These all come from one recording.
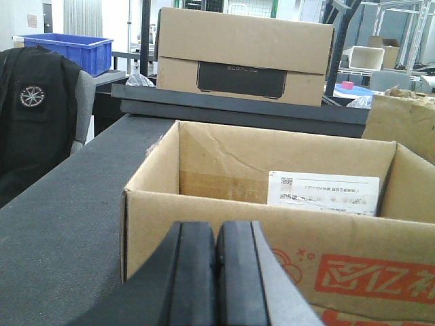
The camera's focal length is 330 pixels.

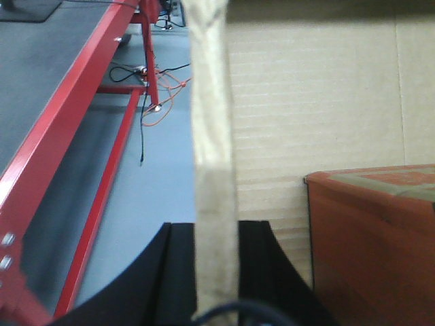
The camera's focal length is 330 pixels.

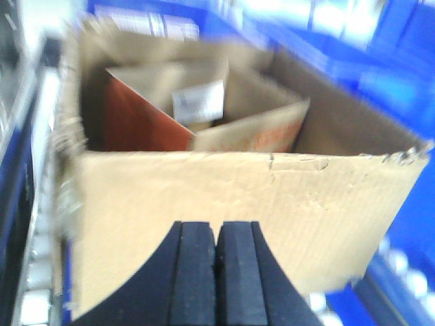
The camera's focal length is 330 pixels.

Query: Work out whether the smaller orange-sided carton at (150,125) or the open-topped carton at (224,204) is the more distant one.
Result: Between the smaller orange-sided carton at (150,125) and the open-topped carton at (224,204), the one lying at greater depth is the smaller orange-sided carton.
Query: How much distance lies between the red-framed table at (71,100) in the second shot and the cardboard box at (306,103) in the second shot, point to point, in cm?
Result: The distance separating the red-framed table at (71,100) in the second shot and the cardboard box at (306,103) in the second shot is roughly 68.5 cm.
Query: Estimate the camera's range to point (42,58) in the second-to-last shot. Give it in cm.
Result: Seen from the camera, point (42,58) in the second-to-last shot lies at a depth of 89.1 cm.
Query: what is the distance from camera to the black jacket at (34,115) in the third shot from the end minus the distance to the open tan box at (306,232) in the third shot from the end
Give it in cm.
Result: The front-to-back separation from the open tan box at (306,232) in the third shot from the end back to the black jacket at (34,115) in the third shot from the end is 85.2 cm.
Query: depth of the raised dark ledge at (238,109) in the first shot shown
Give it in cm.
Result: The z-distance from the camera to the raised dark ledge at (238,109) in the first shot shown is 93.9 cm.
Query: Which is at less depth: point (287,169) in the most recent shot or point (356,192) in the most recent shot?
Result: Between point (356,192) in the most recent shot and point (287,169) in the most recent shot, the nearer to the camera turns out to be point (287,169) in the most recent shot.
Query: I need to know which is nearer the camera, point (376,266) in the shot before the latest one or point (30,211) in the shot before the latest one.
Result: Point (376,266) in the shot before the latest one and point (30,211) in the shot before the latest one differ in depth, and the closer of them is point (376,266) in the shot before the latest one.
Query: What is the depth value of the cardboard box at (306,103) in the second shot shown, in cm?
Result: The distance between the lens and the cardboard box at (306,103) in the second shot shown is 25.8 cm.
